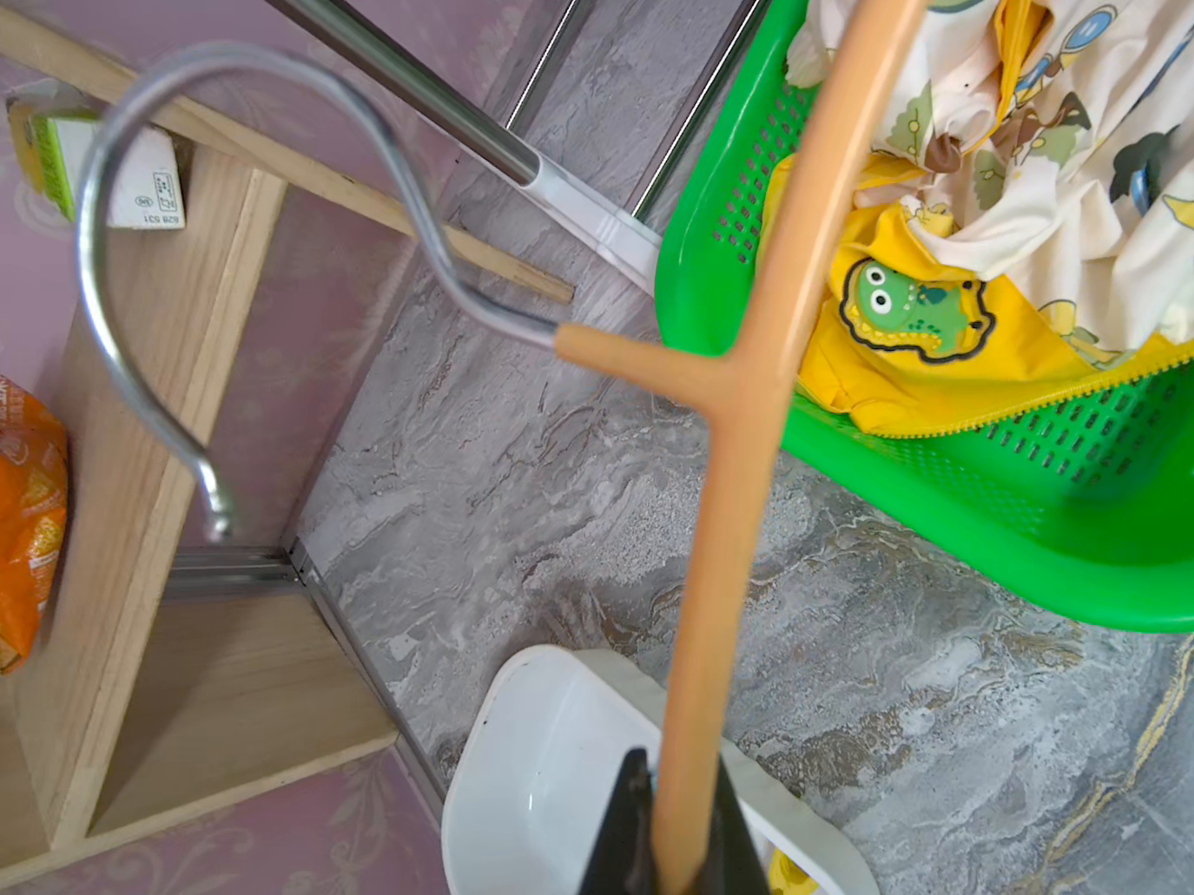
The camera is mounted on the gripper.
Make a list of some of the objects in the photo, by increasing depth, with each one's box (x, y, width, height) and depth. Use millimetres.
1. wooden shelf: [11, 148, 274, 701]; 290 mm
2. wooden shelf: [93, 594, 304, 240]; 457 mm

